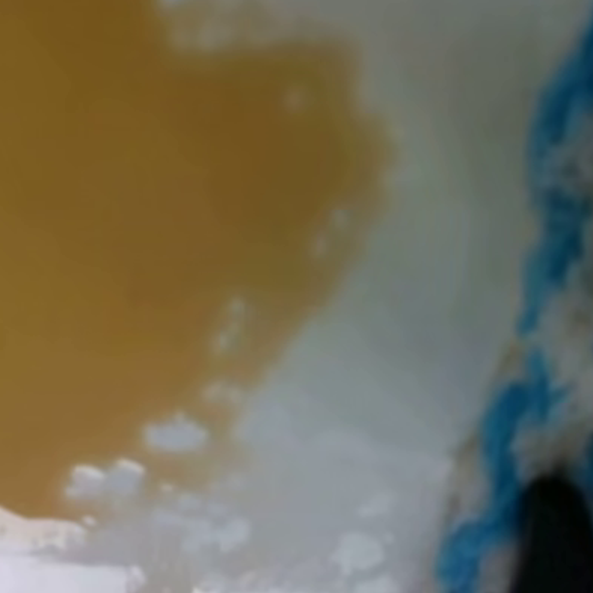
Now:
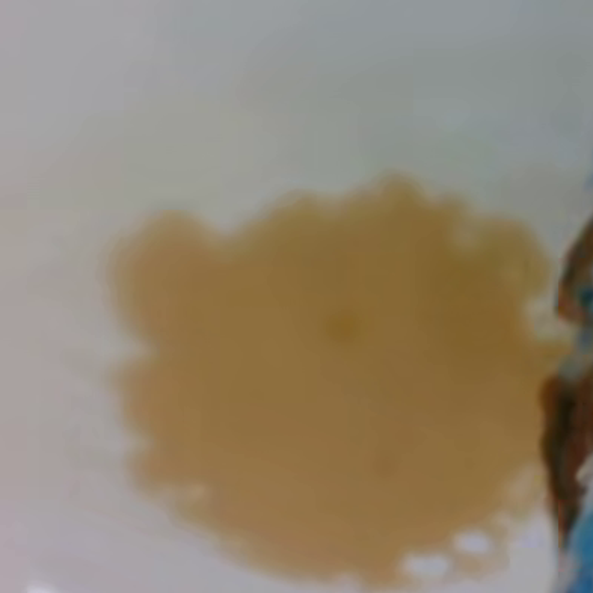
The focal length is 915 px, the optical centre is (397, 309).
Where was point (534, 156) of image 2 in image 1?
out of view
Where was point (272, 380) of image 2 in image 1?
out of view
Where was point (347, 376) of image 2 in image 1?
out of view
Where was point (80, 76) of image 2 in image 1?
out of view
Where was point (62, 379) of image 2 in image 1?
out of view
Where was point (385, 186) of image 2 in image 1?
out of view
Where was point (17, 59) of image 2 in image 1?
out of view
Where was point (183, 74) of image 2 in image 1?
out of view
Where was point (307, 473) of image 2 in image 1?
out of view
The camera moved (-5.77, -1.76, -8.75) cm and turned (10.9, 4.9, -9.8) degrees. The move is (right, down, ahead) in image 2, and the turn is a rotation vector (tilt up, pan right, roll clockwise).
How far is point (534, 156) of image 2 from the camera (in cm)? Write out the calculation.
In image 1: out of view, so can't triangulate
Estimated depth ≈ 18.8 cm
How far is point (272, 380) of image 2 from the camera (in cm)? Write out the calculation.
In image 1: out of view, so can't triangulate
Estimated depth ≈ 19.0 cm
